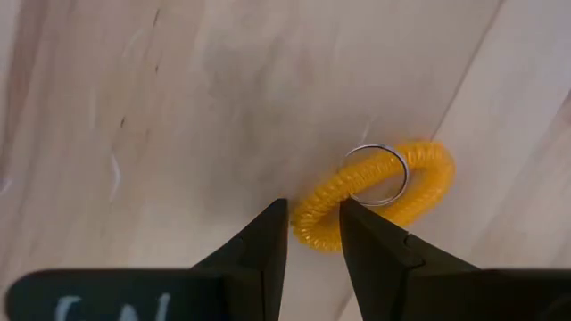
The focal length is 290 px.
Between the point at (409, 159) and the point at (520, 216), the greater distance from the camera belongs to the point at (520, 216).
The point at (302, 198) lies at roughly 10.6 cm from the camera.
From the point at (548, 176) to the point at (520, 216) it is 2.0 cm.
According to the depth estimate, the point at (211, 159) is 9.6 cm from the camera.
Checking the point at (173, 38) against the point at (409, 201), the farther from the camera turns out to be the point at (409, 201).
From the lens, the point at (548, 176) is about 12.2 cm away.
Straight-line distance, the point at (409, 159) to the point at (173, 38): 8.6 cm.
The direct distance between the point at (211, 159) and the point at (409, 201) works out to 7.3 cm.
